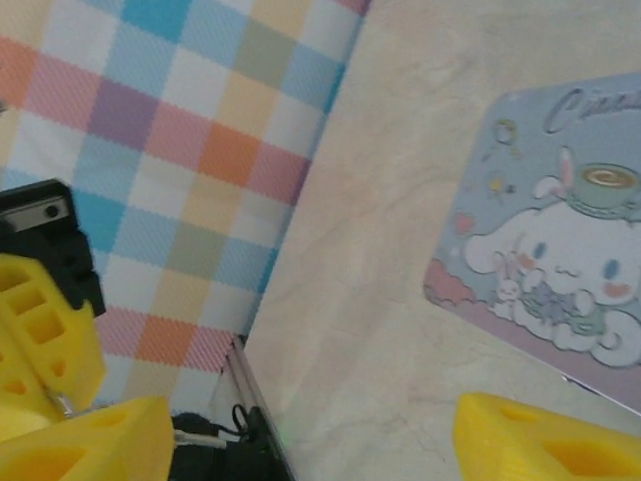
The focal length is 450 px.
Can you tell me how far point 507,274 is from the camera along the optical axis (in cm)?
22.2

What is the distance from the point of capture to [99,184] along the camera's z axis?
0.69 m

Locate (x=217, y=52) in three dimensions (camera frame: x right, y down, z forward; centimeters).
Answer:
(-16.5, -30.0, 71.1)

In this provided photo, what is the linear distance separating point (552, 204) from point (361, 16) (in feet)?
2.24

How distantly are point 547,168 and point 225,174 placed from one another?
608 mm

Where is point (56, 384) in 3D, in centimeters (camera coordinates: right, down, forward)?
(-7.9, 4.3, 12.9)

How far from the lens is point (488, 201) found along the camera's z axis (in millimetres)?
247

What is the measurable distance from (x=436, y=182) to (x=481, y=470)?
36.0cm

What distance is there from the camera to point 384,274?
0.45m

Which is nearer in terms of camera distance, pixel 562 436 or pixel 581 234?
pixel 562 436

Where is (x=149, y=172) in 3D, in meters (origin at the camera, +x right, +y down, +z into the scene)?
(-0.276, -0.110, 0.712)

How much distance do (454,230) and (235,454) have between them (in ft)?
1.32

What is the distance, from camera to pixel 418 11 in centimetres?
55.0

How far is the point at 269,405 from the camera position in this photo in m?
0.60

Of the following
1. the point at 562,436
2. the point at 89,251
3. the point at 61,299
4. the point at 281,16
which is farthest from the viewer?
the point at 281,16

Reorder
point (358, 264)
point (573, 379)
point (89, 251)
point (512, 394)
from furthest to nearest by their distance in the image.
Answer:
1. point (358, 264)
2. point (512, 394)
3. point (89, 251)
4. point (573, 379)

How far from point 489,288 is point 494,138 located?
0.288 ft

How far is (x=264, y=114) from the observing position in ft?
2.49

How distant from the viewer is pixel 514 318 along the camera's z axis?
210 millimetres

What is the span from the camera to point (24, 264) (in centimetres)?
14.9

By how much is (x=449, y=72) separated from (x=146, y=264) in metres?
0.55

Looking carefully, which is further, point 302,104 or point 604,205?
point 302,104
